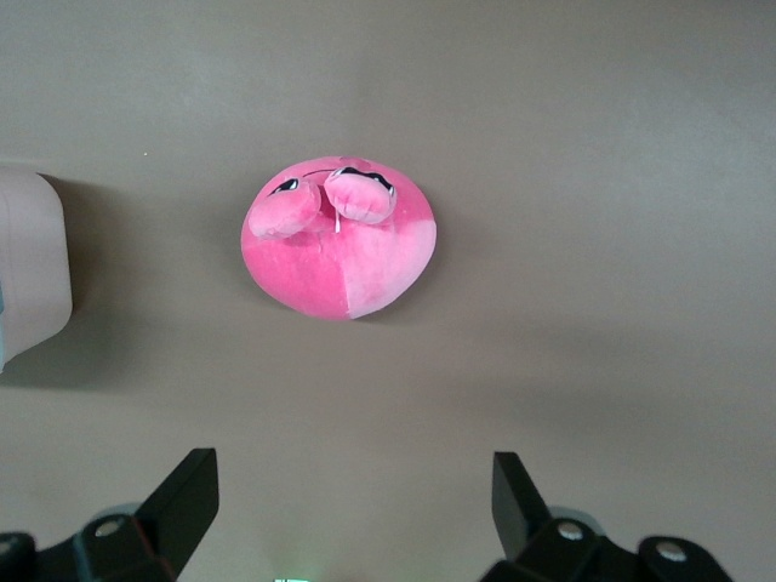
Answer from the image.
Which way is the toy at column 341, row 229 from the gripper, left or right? left
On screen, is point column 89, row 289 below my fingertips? no
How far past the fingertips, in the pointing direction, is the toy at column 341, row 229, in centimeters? 23.4
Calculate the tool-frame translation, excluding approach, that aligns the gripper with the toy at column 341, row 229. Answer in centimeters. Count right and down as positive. [-2.8, -8.5]
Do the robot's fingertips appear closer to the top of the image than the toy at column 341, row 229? no
